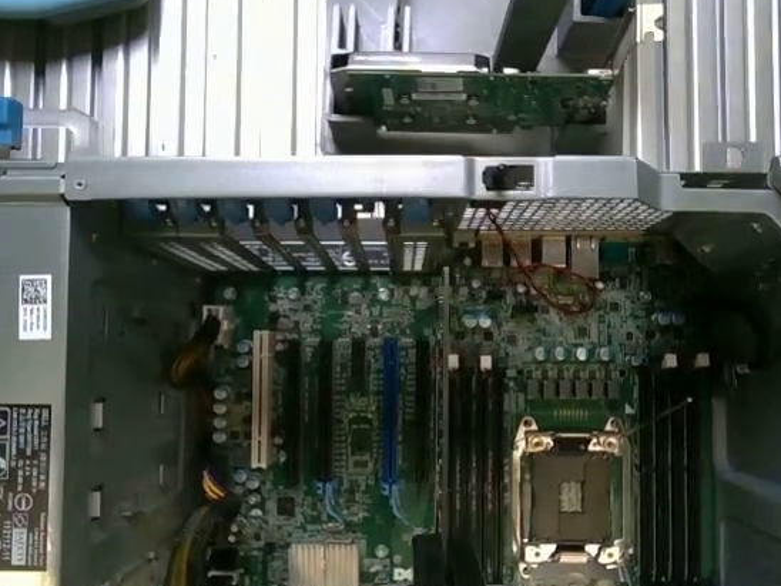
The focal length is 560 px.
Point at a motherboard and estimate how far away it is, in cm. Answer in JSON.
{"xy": [499, 398], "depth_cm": 35.9}
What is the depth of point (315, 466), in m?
0.362
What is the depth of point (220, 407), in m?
0.356
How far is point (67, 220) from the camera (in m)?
0.220
